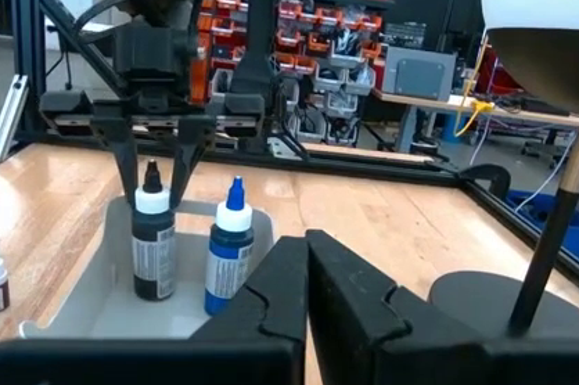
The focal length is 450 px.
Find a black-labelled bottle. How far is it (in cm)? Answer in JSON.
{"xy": [153, 215], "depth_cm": 35.1}
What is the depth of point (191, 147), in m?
0.372
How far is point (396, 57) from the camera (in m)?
2.248
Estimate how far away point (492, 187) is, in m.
0.769
